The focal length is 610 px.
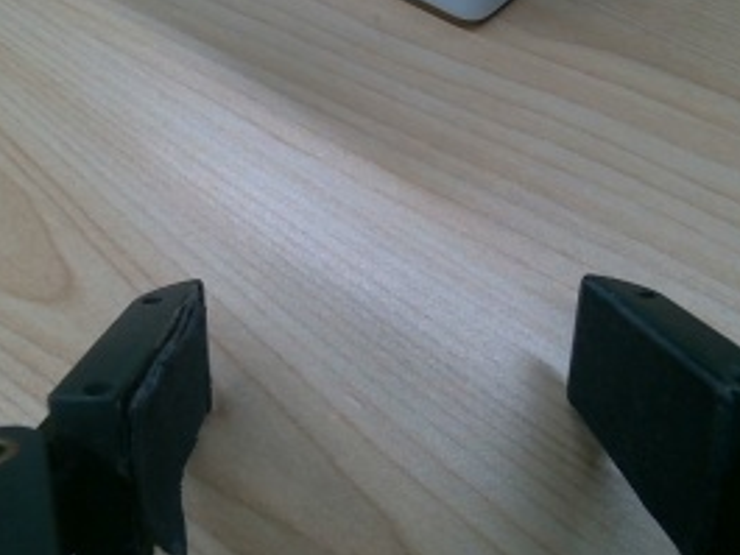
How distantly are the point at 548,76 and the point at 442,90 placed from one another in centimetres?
2.7

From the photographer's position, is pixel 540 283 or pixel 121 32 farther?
pixel 121 32

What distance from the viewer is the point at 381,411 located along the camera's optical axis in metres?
0.105

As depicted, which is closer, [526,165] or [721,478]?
[721,478]

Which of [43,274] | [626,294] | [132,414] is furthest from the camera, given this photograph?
[43,274]

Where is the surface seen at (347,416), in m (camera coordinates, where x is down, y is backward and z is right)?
(0.024, -0.104, -0.004)

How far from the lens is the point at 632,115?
0.143m

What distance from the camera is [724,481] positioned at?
0.214ft

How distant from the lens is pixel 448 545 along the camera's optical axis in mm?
95

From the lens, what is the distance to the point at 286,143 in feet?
0.444

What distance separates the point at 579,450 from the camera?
0.338ft

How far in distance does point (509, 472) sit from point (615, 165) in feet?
0.239

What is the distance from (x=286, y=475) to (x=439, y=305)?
0.137 ft

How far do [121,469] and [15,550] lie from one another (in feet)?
0.044

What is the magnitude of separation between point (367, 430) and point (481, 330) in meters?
0.029

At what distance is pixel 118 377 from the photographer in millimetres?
63

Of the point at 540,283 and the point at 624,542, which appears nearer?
the point at 624,542

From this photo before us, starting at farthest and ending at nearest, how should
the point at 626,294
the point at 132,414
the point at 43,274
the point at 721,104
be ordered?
the point at 721,104
the point at 43,274
the point at 626,294
the point at 132,414

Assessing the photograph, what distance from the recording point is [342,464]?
10.0 cm

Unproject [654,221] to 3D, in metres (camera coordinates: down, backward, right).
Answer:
(-0.012, -0.128, 0.059)

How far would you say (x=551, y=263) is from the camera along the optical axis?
12.2cm

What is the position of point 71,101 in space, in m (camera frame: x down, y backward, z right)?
(-0.042, -0.140, -0.071)

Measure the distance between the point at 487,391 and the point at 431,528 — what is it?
0.025 m
